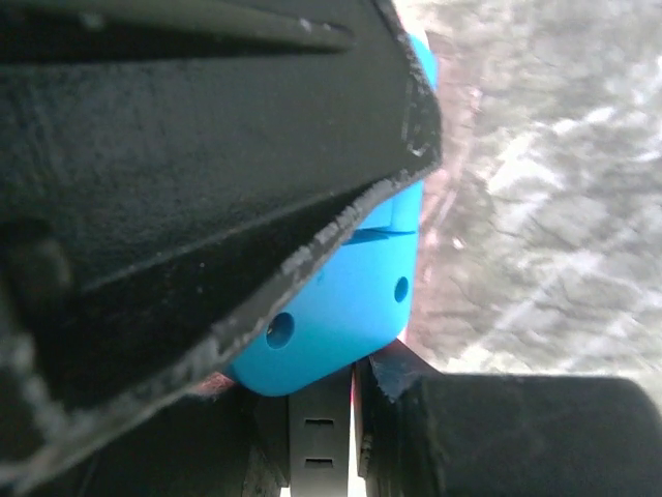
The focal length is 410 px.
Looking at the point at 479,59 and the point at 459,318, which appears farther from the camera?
the point at 459,318

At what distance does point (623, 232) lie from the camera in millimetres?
140

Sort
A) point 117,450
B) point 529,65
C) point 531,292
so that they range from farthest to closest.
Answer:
point 531,292 > point 529,65 > point 117,450

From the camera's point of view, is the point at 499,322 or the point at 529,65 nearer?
the point at 529,65

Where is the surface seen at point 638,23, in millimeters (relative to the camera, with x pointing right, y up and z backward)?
(92, 68, -123)

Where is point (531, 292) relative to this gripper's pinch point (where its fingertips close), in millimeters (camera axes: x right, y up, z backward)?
(80, 1, -8)

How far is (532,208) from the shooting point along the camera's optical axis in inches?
5.86

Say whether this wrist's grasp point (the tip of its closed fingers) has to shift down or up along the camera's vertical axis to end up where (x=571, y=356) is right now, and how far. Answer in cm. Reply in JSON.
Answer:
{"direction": "down", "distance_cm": 2.5}

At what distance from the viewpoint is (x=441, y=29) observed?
143 mm

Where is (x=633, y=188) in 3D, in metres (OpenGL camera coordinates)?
(0.099, 0.019, -0.135)

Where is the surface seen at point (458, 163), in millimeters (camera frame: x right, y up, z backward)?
(46, 32, -154)

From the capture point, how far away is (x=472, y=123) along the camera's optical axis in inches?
5.84

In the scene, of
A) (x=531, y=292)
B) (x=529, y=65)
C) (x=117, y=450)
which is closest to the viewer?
(x=117, y=450)

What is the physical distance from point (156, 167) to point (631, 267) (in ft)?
0.531

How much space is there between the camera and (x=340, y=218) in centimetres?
4.6

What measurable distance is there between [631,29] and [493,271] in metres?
0.090

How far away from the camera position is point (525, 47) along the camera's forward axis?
13.5 centimetres

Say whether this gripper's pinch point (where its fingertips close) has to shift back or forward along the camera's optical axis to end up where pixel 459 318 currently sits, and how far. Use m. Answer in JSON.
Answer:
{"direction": "forward", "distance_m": 0.022}

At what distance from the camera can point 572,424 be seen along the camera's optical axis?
0.031 metres

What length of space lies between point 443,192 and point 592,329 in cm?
7.7

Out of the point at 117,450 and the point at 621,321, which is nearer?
the point at 117,450

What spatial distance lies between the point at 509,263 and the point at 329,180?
13.1 centimetres

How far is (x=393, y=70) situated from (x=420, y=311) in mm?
137

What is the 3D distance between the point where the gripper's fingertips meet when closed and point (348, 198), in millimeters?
105

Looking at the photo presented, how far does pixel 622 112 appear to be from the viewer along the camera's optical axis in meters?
0.131

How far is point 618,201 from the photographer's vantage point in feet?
0.453

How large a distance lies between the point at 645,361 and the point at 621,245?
46 millimetres
